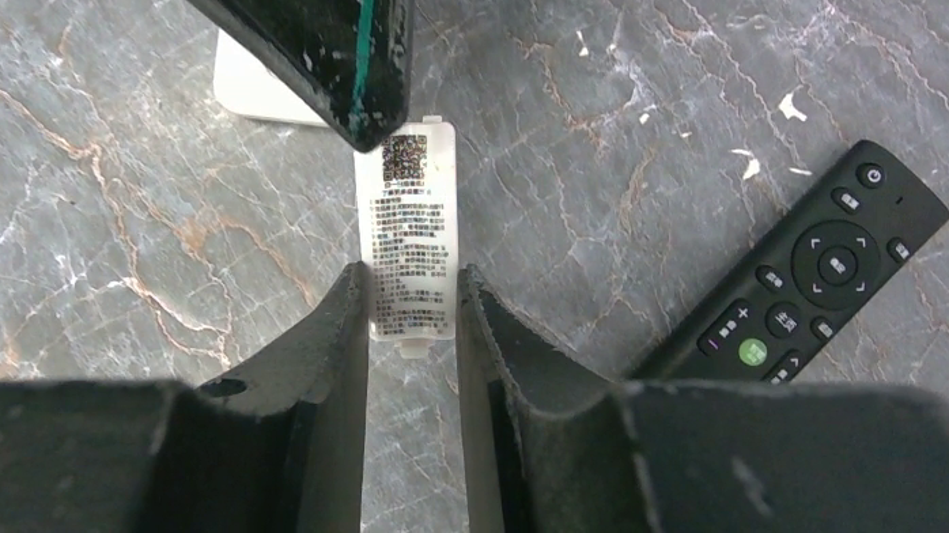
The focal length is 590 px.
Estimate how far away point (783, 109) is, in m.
0.205
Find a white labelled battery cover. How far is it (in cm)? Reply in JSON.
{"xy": [405, 173], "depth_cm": 14.0}
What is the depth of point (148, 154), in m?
0.206
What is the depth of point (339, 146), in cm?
20.6
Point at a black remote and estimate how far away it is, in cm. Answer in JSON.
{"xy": [821, 261], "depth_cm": 19.3}
